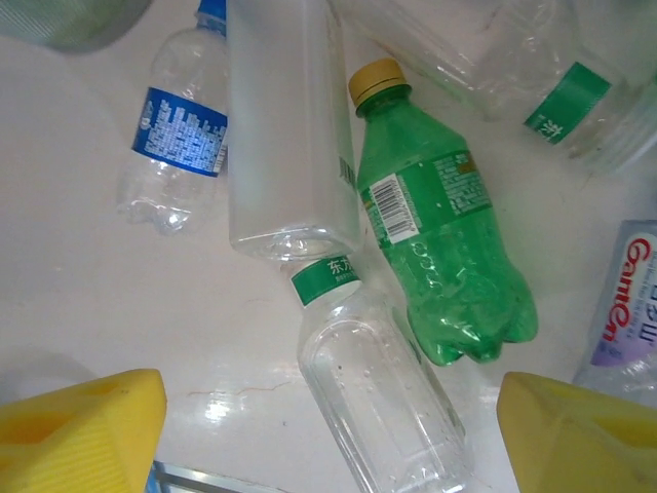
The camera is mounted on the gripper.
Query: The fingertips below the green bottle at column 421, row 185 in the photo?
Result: Yes.
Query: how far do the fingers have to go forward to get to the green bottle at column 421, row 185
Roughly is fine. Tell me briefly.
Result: Roughly 4 inches ahead of the tips.
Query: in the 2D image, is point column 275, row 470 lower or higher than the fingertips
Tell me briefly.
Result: Point column 275, row 470 is lower in the 2D image.
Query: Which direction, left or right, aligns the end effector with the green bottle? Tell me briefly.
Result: Confirmed: right.
